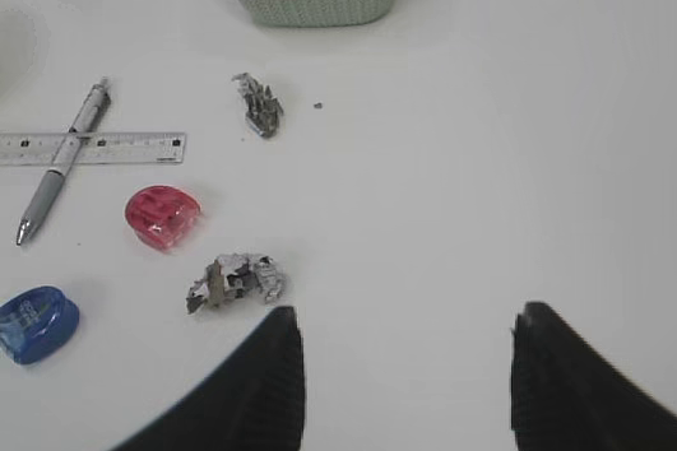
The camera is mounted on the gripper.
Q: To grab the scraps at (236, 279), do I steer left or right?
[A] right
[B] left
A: B
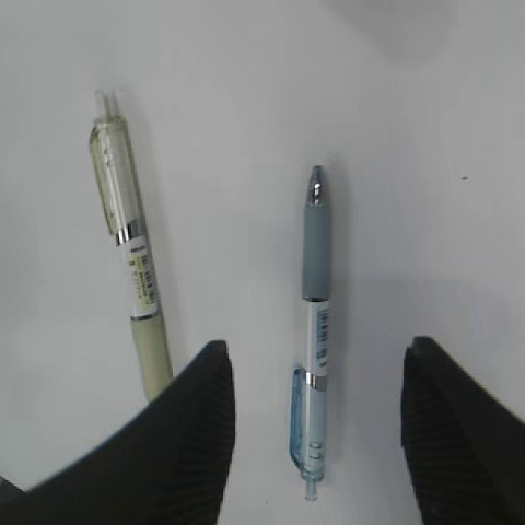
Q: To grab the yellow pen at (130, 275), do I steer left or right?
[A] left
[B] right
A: A
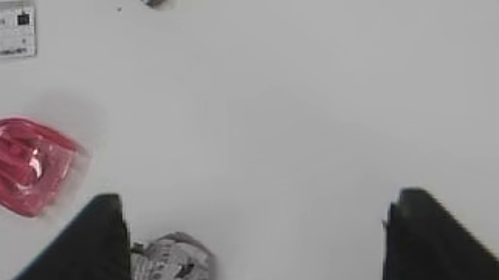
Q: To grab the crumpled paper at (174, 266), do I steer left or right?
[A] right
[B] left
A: B
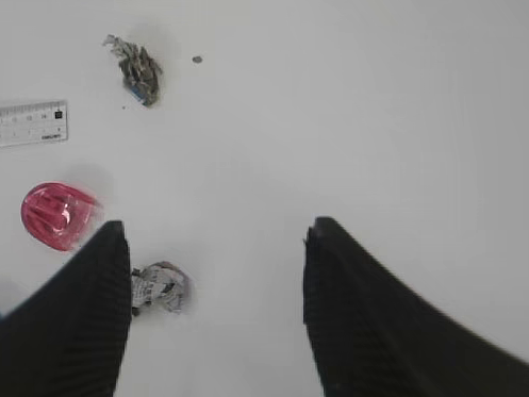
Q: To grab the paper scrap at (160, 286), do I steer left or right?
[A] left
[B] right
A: A
